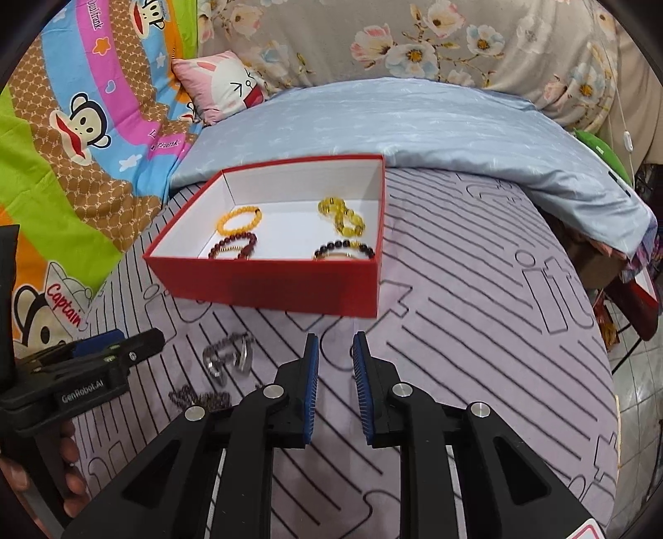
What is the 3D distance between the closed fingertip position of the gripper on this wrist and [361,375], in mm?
37

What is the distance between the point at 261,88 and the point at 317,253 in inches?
43.20

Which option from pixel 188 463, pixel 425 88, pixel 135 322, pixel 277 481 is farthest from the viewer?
pixel 425 88

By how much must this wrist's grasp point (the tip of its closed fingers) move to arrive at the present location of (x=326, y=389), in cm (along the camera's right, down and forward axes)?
(-0.6, 4.5, 4.7)

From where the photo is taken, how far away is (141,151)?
44.7cm

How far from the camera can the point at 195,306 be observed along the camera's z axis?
0.798 feet

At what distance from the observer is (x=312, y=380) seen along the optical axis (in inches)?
3.40

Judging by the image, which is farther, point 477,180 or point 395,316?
point 477,180

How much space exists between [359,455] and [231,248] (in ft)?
0.85

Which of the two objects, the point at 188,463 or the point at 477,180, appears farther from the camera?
the point at 477,180

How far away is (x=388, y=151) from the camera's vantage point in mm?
364

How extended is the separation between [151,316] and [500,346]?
0.35 m

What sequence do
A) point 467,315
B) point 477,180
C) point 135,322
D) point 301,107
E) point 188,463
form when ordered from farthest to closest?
1. point 301,107
2. point 477,180
3. point 135,322
4. point 467,315
5. point 188,463

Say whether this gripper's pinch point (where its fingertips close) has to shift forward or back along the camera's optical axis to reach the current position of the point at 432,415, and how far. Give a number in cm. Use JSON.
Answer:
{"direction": "back", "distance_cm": 6.6}

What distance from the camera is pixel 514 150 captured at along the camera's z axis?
0.36 metres

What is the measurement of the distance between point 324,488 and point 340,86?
3.864 ft

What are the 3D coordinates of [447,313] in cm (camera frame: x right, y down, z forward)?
(9.7, 2.9, 20.1)

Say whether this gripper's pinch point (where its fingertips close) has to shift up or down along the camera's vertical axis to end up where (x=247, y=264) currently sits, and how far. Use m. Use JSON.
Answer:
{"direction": "up", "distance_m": 0.047}

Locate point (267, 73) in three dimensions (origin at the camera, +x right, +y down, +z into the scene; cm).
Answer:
(-30.0, -93.6, 86.3)

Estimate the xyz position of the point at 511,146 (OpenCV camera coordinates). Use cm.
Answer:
(36.2, -26.8, 37.6)

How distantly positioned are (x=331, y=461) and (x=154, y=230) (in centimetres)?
44.2

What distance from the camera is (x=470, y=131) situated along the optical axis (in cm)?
43.1

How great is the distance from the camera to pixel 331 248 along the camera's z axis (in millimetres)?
266

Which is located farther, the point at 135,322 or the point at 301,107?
the point at 301,107

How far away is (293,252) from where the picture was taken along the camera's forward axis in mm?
275

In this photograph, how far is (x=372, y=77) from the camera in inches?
33.51

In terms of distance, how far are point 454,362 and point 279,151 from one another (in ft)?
1.38
